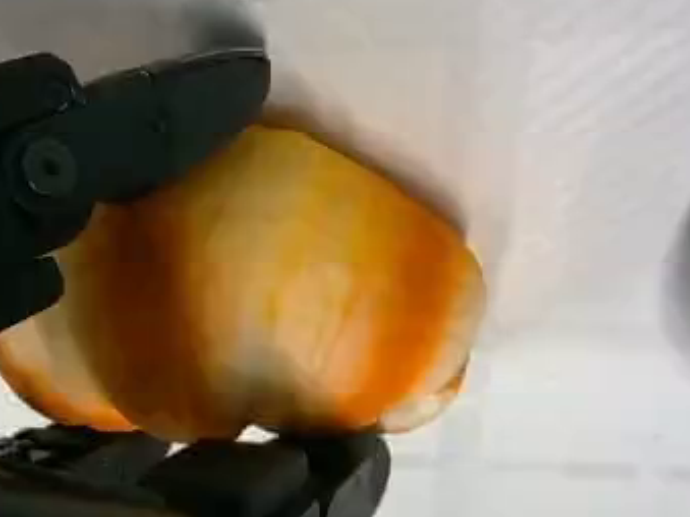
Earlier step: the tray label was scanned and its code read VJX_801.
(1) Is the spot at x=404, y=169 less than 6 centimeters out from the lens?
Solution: nope
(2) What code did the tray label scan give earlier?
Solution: VJX_801
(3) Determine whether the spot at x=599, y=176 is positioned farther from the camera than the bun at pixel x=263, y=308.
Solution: yep
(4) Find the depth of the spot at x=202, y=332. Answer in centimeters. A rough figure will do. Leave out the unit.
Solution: 11
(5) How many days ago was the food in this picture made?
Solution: I can't tell from a photo how long ago it was made.
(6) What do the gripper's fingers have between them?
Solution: A glossy, bread-like item
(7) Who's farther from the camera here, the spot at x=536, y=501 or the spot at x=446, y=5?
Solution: spot at x=536, y=501
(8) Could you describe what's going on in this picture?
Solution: A close-up view shows a shiny, golden-orange item that looks like bread between black gripper fingers at the upper left and bottom. Behind it is a pale, whitish surface, and a dark grey blurry shape shows at the right edge.
